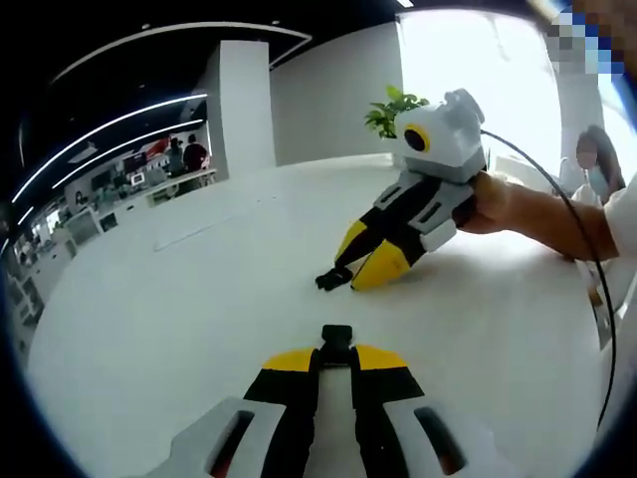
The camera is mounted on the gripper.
### Work out how far pixel (238, 250) is from pixel (464, 164). Report lengths in meters.
0.256 m

### Of pixel (238, 250) and pixel (464, 164), which has the smaller depth?
pixel (464, 164)

### How far does pixel (259, 219) lie from the point of view of this shot? Report lengths in meters.
0.333 m

### Which is the more distant of pixel (426, 320) and pixel (171, 124)?
pixel (171, 124)

### For pixel (327, 341) and pixel (404, 393), which is farther from the camera?
pixel (327, 341)

### Calculate the distance from pixel (171, 124) to pixel (259, 219). Report lengths in meters.
4.994 m

